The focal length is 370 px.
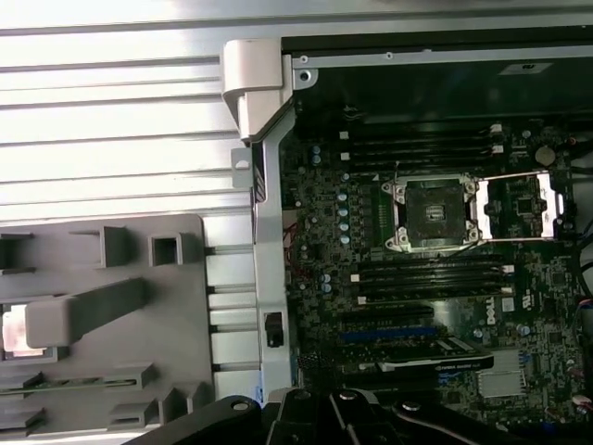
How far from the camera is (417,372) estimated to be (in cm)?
28.9

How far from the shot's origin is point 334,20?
38.8 centimetres

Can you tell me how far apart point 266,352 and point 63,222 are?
283 mm

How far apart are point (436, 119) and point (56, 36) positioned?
401 millimetres

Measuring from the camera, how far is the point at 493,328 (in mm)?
360

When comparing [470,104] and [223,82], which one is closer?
[223,82]

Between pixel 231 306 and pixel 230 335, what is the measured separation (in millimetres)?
29

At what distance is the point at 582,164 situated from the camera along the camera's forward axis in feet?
1.252

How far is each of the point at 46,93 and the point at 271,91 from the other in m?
0.303

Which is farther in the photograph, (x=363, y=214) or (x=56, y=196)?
(x=56, y=196)

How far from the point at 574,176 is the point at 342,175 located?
24.6 centimetres

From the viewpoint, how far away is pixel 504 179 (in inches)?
14.33

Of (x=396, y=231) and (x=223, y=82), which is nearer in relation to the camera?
(x=223, y=82)

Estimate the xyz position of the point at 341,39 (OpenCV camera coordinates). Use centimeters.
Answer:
(2.7, -10.8, 21.1)

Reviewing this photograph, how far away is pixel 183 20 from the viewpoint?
0.384 meters

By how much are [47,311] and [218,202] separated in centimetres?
18.6

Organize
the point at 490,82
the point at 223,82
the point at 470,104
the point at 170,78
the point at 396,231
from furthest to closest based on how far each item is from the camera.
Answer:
1. the point at 170,78
2. the point at 396,231
3. the point at 470,104
4. the point at 490,82
5. the point at 223,82

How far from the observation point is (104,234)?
332 millimetres

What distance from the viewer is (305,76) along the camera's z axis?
0.215m

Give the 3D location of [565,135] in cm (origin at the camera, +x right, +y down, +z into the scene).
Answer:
(27.3, -9.1, 36.6)

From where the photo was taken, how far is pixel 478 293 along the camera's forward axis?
35.3 centimetres

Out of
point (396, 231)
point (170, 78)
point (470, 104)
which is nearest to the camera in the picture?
point (470, 104)

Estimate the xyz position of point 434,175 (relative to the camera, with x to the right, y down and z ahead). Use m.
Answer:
(0.137, -0.050, 0.361)
